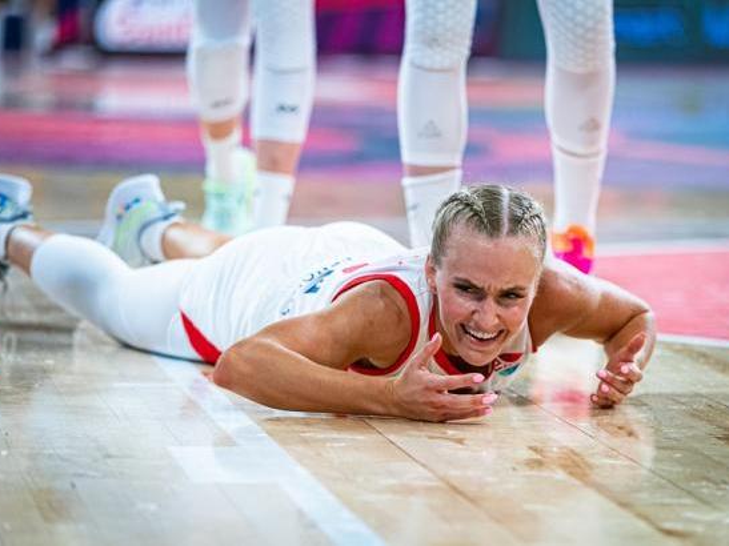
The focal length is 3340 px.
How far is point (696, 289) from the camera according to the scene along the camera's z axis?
11.0 meters

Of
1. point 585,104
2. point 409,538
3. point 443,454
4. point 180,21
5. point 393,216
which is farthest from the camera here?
point 180,21

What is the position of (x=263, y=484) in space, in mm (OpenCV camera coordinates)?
(-183, 381, 6020)

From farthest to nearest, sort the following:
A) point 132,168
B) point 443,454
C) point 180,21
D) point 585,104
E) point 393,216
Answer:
point 180,21 → point 132,168 → point 393,216 → point 585,104 → point 443,454

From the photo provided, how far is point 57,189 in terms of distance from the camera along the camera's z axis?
1506 cm

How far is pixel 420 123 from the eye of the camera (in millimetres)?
9695

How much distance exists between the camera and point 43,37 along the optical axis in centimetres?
3282

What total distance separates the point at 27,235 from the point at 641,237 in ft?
14.8

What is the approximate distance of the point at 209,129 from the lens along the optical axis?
11837 mm

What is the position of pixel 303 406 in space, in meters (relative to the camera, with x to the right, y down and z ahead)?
(-0.13, 0.28, 7.07)

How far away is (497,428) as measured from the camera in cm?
711

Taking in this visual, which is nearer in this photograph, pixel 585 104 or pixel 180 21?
pixel 585 104

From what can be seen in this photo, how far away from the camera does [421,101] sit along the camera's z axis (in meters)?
9.70

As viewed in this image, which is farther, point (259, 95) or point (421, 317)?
point (259, 95)

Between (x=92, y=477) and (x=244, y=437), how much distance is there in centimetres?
75

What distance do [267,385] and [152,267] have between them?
197 centimetres

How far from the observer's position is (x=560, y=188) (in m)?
9.98

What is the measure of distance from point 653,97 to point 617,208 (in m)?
14.0

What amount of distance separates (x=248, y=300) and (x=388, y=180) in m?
9.23

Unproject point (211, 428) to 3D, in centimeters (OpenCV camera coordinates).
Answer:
(-32, 32, 691)

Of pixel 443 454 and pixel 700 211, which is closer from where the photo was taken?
pixel 443 454

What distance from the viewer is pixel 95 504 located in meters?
5.66

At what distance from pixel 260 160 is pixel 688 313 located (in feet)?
5.03
